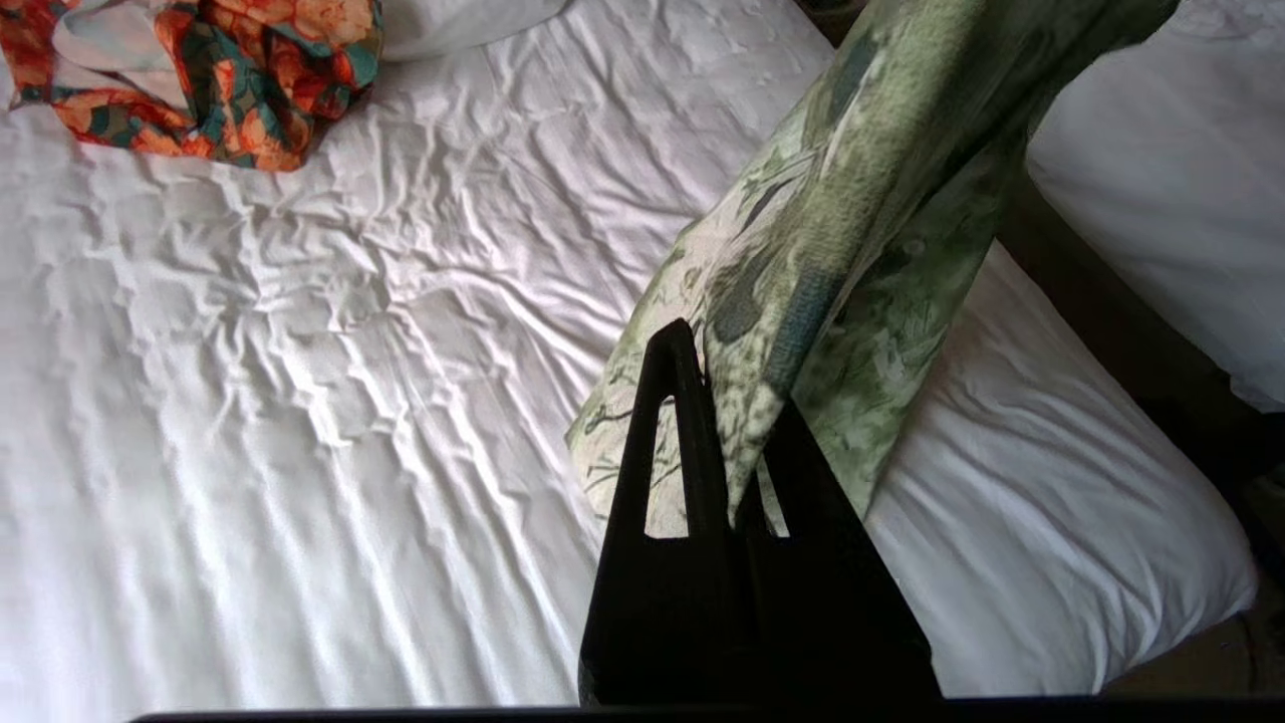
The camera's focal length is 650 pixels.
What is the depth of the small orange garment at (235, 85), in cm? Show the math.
Physical span ≈ 40.8 cm
Edges: (16, 85), (369, 85)
Span in pixels = 369 − 16 = 353 px
Depth = focal length × physical span ÷ span in pixels = 650 × 40.8 ÷ 353 = 75.1 cm
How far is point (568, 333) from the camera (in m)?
0.70
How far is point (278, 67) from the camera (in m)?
0.73
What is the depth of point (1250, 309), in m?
1.01
